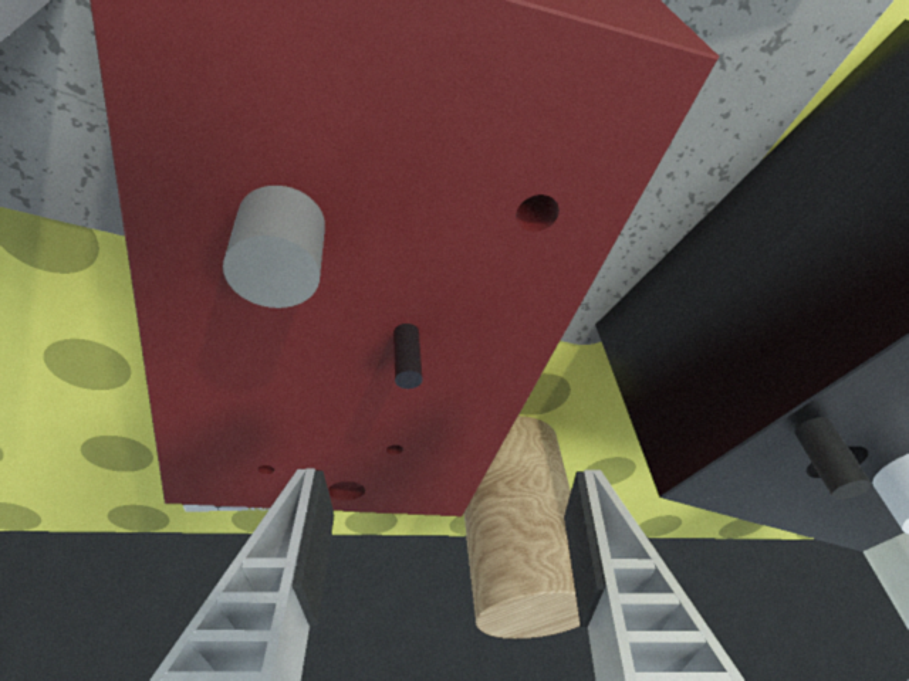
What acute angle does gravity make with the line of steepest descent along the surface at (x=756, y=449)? 90 degrees
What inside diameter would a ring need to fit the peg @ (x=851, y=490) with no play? 0.8cm
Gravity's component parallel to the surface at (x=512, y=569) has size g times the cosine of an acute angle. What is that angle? 0 degrees
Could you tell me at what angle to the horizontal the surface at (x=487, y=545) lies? 90 degrees
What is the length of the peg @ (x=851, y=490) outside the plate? 1.7cm
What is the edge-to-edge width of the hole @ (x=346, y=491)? 1.2cm
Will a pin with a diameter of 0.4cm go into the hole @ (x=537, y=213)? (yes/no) Yes
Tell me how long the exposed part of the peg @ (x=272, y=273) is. 1.6cm
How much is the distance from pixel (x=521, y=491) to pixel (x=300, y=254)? 15.0cm
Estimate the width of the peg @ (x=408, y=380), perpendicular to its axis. 0.6cm
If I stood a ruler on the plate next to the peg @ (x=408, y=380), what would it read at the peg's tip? 1.6cm
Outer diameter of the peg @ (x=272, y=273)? 1.7cm
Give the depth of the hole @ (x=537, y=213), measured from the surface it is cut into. 1.1cm
